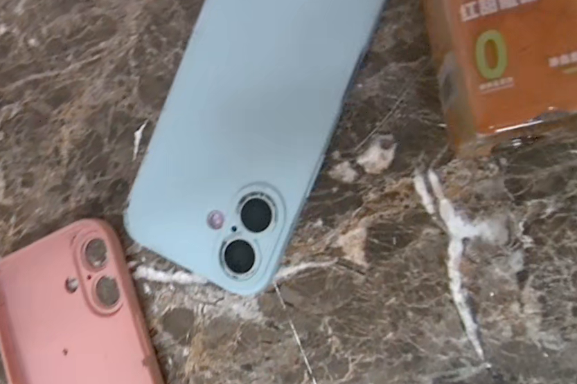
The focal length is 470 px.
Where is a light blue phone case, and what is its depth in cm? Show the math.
Position in the image: (257, 102)
Edges: (179, 65), (335, 127)
Size in the image = √((335 − 179)² + (127 − 65)²) = 168 px
Real size ≈ 7.5 cm
Distance = focal length × real size / size in the image = 470 × 7.5 / 168 = 21.0 cm
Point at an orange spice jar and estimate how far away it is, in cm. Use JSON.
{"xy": [508, 1], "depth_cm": 14.4}
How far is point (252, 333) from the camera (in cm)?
20.3
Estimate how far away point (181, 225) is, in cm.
20.5
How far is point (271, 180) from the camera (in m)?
0.196
